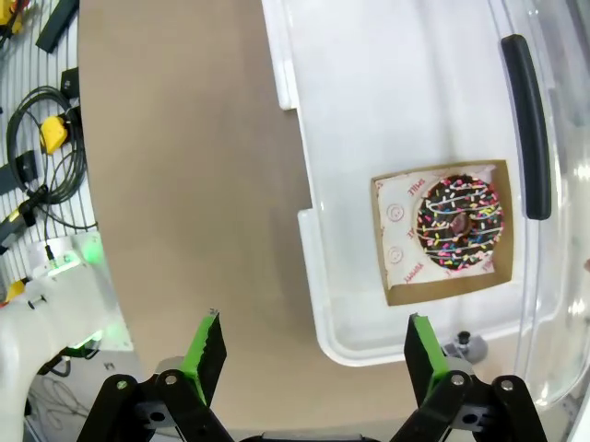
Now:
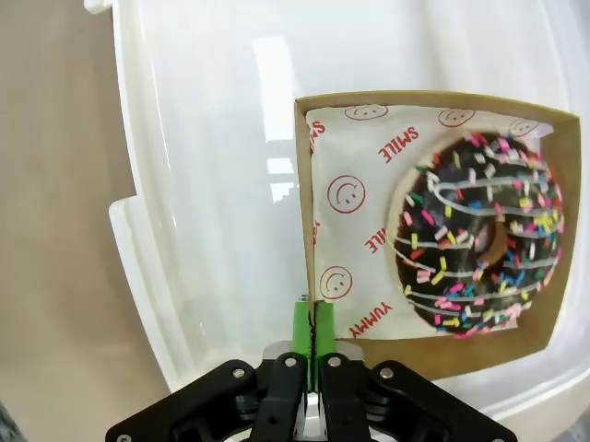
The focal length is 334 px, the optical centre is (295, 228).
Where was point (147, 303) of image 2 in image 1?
[309, 256]
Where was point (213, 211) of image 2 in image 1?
[342, 213]
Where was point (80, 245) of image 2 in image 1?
[257, 229]
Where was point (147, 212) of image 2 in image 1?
[315, 212]
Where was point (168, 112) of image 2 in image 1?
[322, 165]
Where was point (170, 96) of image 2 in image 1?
[323, 157]
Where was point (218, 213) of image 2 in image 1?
[344, 214]
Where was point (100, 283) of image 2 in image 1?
[267, 250]
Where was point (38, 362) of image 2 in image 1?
[196, 308]
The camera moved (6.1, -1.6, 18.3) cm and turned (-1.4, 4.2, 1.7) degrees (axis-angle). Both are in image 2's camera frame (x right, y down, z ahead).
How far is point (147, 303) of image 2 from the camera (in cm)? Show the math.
Same point in image 1: (309, 256)
Lens distortion: too large to triangulate
Depth ≈ 14.5 cm
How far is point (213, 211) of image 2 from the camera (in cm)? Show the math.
Same point in image 1: (342, 213)
Lens distortion: small
Without the rotation = (342, 213) rotated by (1.4, -4.2, -1.7) degrees = (317, 204)
Shift in x = 317 - 213 = 104 px
Pixels from centre = 317 - 295 = 22 px
Depth = (focal length * move right - pixels from centre * move ahead) / shift = (334 * 6.1 - 22 * 18.3) / 104 = (2037.4 - 402.6) / 104 = 1634.8 / 104 = 15.7 cm
